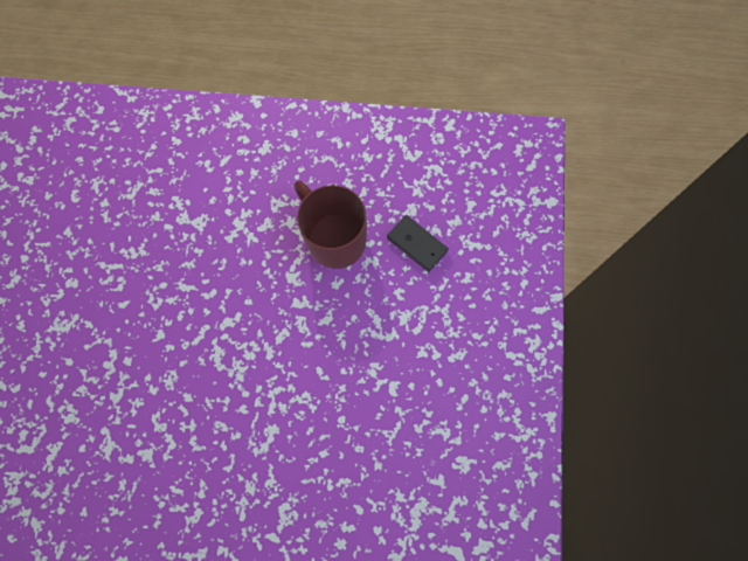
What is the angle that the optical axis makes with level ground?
74°

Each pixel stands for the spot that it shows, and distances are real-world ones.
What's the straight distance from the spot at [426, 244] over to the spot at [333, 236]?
10.9 centimetres

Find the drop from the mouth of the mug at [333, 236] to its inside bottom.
7.3 centimetres

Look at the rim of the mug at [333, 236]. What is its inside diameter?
7.0 centimetres

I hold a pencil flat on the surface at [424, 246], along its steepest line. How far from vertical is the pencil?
90°

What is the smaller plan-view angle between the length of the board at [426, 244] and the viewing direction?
45°

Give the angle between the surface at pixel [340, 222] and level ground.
0°

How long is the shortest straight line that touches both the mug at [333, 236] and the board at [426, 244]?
2.3 centimetres

